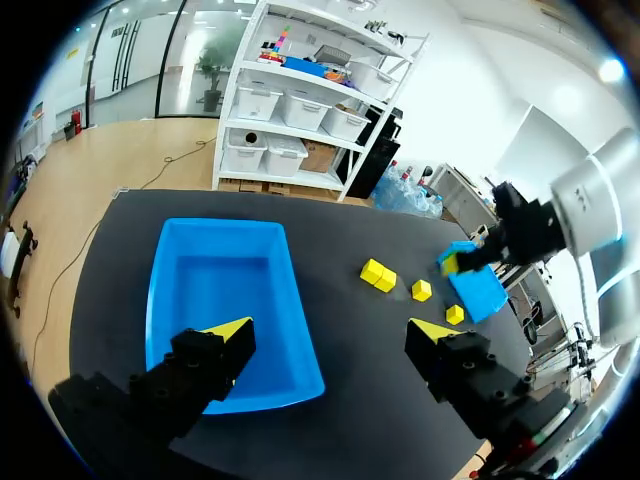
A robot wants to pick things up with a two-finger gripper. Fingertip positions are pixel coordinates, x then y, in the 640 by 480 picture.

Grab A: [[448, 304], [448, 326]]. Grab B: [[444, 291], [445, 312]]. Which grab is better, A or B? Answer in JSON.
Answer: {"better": "A", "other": "finger_hits_object"}

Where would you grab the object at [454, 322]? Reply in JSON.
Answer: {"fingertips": [[446, 306], [455, 328]]}

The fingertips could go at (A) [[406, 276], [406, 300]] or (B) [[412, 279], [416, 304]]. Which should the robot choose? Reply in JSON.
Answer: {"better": "B", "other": "misses"}

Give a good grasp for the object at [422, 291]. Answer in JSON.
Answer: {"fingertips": [[408, 291], [428, 300]]}

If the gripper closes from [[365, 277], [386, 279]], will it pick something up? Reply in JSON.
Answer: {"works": false, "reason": "too_narrow"}

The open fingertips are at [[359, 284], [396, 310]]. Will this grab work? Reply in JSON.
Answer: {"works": false, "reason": "misses"}

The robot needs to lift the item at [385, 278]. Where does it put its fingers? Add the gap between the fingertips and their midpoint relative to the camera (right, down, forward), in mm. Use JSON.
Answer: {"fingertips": [[359, 265], [392, 293]], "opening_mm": 84, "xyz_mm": [86, 66, 387]}

